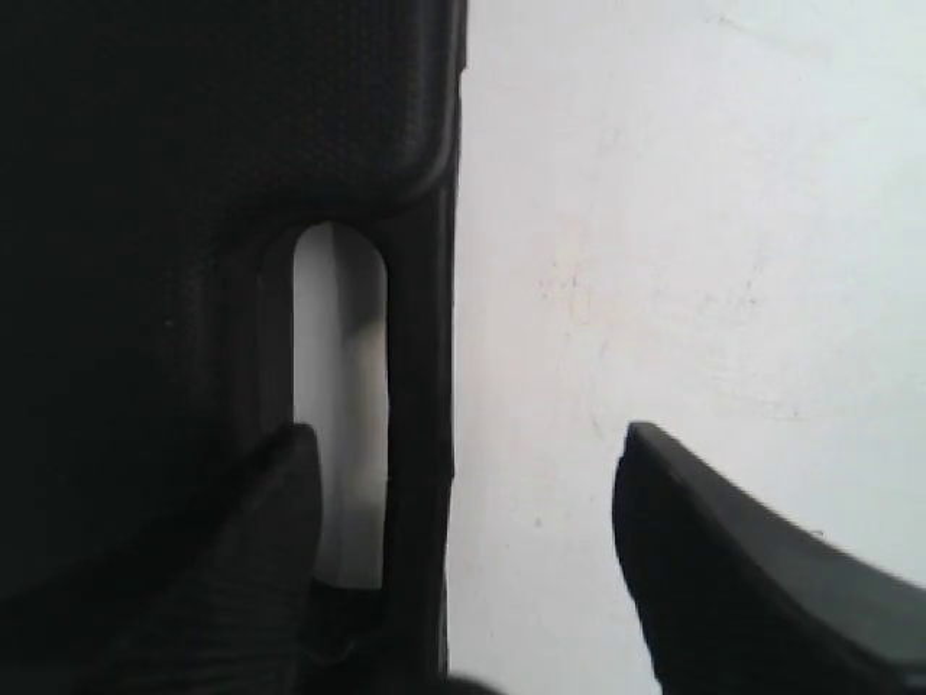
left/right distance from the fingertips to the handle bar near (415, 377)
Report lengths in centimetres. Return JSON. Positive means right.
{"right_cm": -1}
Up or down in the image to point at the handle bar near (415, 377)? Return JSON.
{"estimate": "up"}
